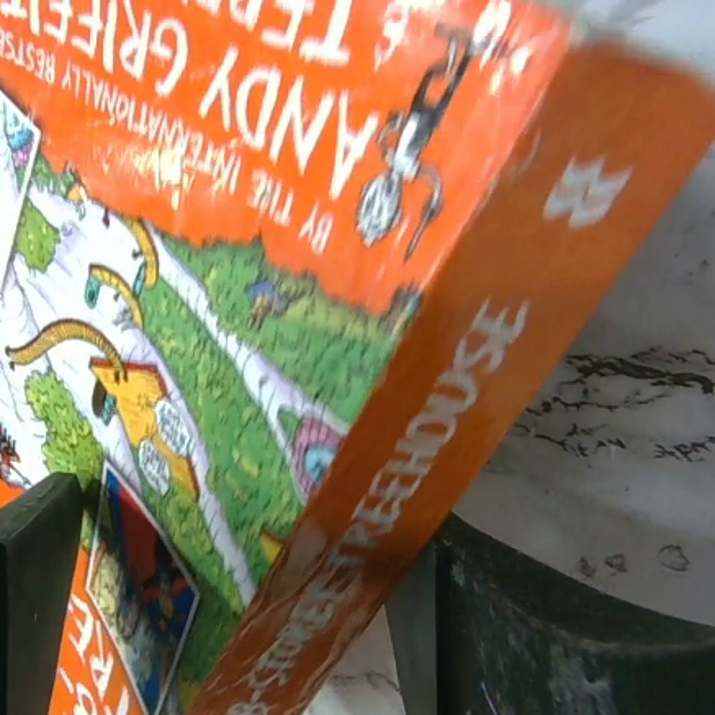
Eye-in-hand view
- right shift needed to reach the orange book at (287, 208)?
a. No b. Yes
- b
